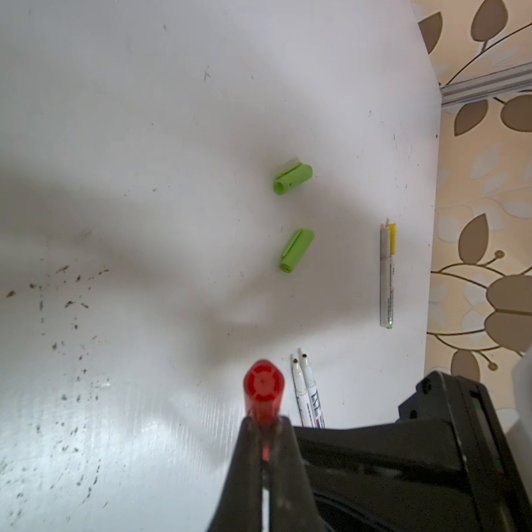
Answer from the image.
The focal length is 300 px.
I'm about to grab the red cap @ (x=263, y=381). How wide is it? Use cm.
1.2 cm
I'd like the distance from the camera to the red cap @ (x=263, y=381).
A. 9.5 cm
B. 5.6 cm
A. 9.5 cm
